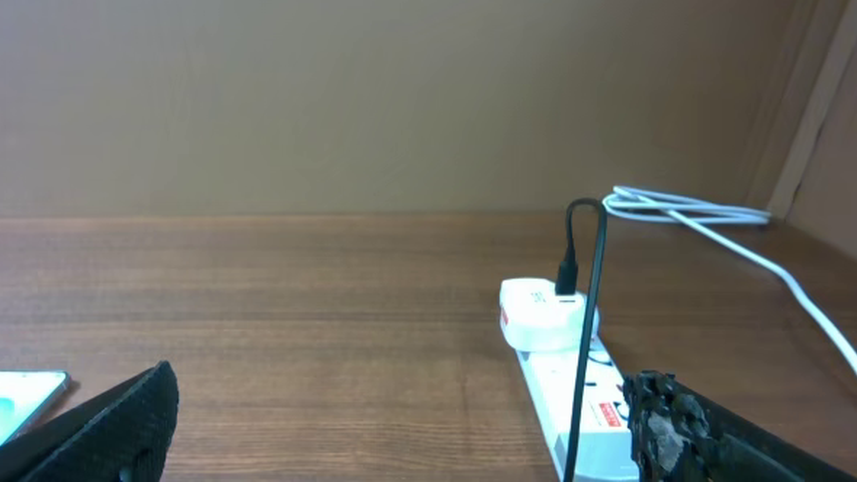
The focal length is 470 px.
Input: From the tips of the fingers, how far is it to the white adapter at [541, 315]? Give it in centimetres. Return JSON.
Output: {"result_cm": 27.2}
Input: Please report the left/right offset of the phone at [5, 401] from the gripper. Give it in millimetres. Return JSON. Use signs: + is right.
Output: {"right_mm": -278}
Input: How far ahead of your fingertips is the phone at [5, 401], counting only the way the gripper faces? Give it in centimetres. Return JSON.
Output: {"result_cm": 16.8}
